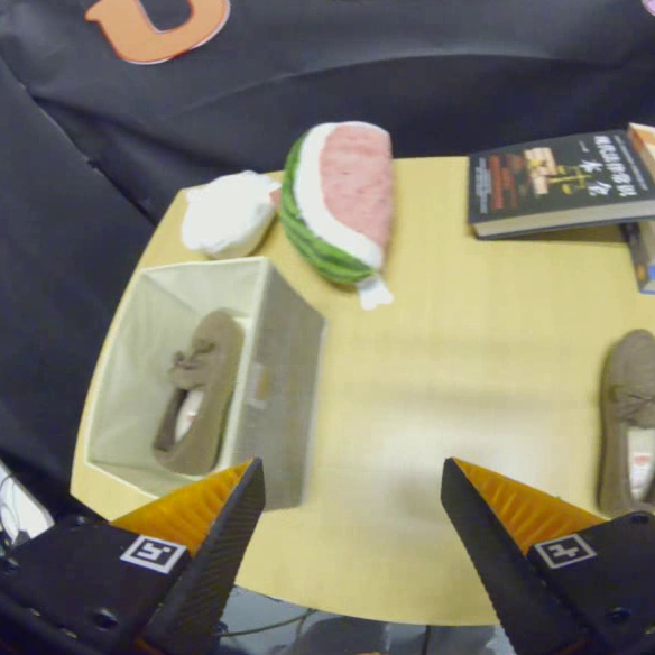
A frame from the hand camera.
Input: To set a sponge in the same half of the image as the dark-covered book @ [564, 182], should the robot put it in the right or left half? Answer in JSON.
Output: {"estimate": "right"}
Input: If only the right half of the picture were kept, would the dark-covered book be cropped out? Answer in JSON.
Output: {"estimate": "no"}
